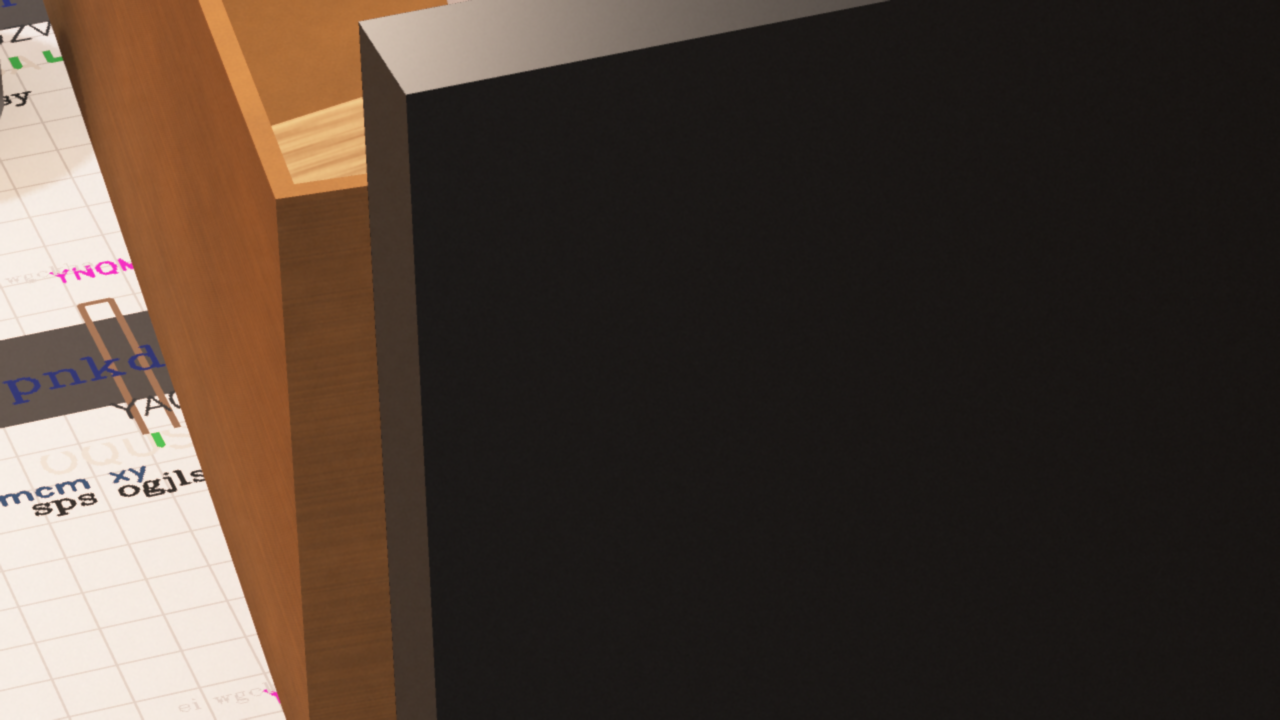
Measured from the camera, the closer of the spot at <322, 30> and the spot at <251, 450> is the spot at <251, 450>.
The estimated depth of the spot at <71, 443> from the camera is 1.47 meters.
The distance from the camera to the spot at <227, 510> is 1.41 meters.
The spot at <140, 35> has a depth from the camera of 1.44 meters.
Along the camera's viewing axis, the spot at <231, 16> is 1.65 meters out.
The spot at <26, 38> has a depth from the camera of 1.65 meters.
